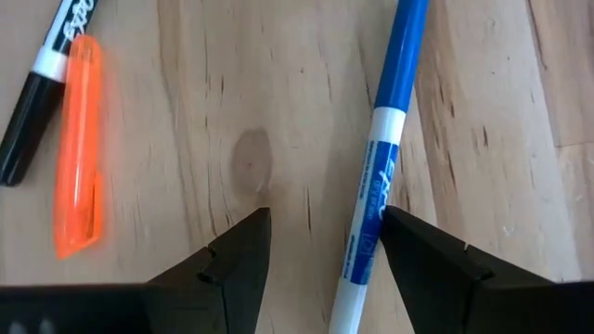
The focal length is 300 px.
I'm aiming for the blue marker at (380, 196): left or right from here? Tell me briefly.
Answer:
For alignment with the blue marker at (380, 196), the direction of travel is right.
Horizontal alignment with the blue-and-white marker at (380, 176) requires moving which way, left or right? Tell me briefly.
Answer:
From the hand's current position, the blue-and-white marker at (380, 176) is to the right.
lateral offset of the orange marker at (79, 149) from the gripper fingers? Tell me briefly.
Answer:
The off-center distance of the orange marker at (79, 149) from the gripper centerline is 0.080m left.
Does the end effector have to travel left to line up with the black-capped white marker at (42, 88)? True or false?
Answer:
True.
